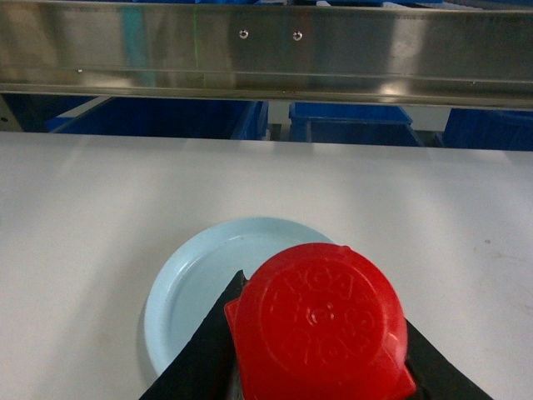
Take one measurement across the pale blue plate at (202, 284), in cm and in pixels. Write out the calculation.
True size ~ 16.6 cm
Edge pixels: (143, 331), (286, 220)
Size in pixels = sqrt((286 - 143)**2 + (331 - 220)**2) = 181 px
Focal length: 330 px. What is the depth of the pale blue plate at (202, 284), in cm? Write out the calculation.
Distance from the camera = focal length * true size / size in pixels = 330 * 16.6 / 181 = 30.3 cm
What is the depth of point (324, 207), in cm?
38.3
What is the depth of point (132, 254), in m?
0.329
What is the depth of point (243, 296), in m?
0.066
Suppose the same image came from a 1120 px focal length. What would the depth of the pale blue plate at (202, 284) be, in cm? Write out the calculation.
Distance from the camera = focal length * true size / size in pixels = 1120 * 16.6 / 181 = 102.7 cm
